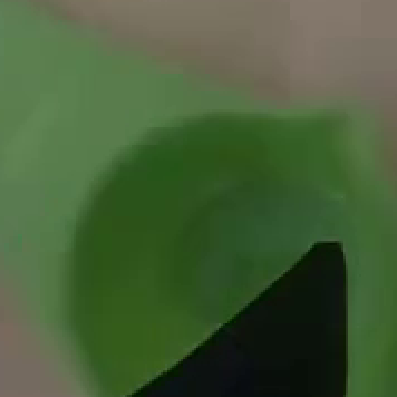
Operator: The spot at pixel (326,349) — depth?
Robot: approximately 7.7 cm
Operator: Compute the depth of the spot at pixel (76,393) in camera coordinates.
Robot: approximately 16.1 cm
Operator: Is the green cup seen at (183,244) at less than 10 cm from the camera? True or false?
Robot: false
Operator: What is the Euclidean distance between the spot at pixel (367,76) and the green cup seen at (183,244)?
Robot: approximately 4.9 cm
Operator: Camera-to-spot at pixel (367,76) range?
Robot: approximately 14.2 cm
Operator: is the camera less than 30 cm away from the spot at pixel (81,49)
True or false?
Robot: true
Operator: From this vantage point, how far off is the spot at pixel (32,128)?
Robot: approximately 13.7 cm
